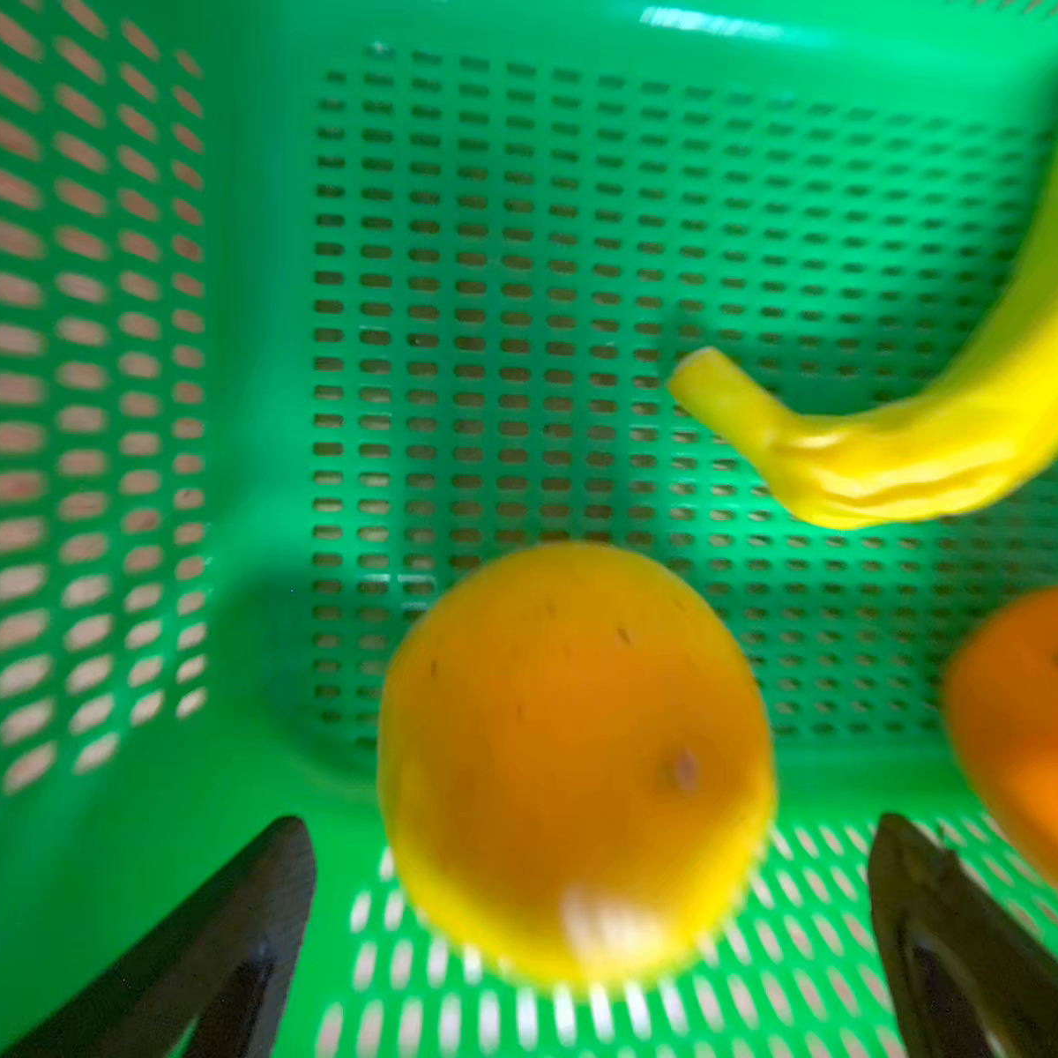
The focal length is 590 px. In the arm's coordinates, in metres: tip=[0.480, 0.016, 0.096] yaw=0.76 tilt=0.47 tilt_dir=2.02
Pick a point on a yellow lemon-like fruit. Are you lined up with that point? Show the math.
Yellow lemon-like fruit: pixel (575, 740)
Where the gripper would land: (580, 852)
Offset right in the image ~ 0.000 m
Offset up in the image ~ 0.017 m
Image right, in the arm's axes = (cos(yaw), sin(yaw)) = (cos(0.76), sin(0.76)) = (0.725, 0.689)
Image up, in the arm's axes = (-sin(yaw), cos(yaw)) = (-0.689, 0.725)
Move = offset right * image right + offset up * image up = 0.000 * (0.725, 0.689) + 0.017 * (-0.689, 0.725) = (-0.012, 0.012) m
New position = tip + move = (0.480, 0.016) + (-0.012, 0.012) = (0.468, 0.028) m
Distance to move = sqrt((-0.012)**2 + 0.012**2) = 0.017 m
Lined up (within 0.02 m)? 0.017 < 0.02, so yes
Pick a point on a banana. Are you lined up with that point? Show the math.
Banana: pixel (927, 457)
Where the gripper would land: (580, 852)
Offset right in the image ~ 0.090 m
Offset up in the image ~ 0.061 m
Image right, in the arm's axes = (cos(yaw), sin(yaw)) = (cos(0.76), sin(0.76)) = (0.725, 0.689)
Image up, in the arm's axes = (-sin(yaw), cos(yaw)) = (-0.689, 0.725)
Move = offset right * image right + offset up * image up = 0.090 * (0.725, 0.689) + 0.061 * (-0.689, 0.725) = (0.023, 0.106) m
New position = tip + move = (0.480, 0.016) + (0.023, 0.106) = (0.503, 0.122) m
Distance to move = sqrt(0.023**2 + 0.106**2) = 0.108 m
Lined up (within 0.02 m)? 0.108 >= 0.02, so no
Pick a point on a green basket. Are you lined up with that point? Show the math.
Green basket: pixel (216, 310)
Where the gripper would land: (580, 852)
Offset right in the image ~ -0.072 m
Offset up in the image ~ 0.092 m
Image right, in the arm's axes = (cos(yaw), sin(yaw)) = (cos(0.76), sin(0.76)) = (0.725, 0.689)
Image up, in the arm's axes = (-sin(yaw), cos(yaw)) = (-0.689, 0.725)
Move = offset right * image right + offset up * image up = -0.072 * (0.725, 0.689) + 0.092 * (-0.689, 0.725) = (-0.116, 0.017) m
New position = tip + move = (0.480, 0.016) + (-0.116, 0.017) = (0.364, 0.033) m
Distance to move = sqrt((-0.116)**2 + 0.017**2) = 0.117 m
Lined up (within 0.02 m)? 0.117 >= 0.02, so no
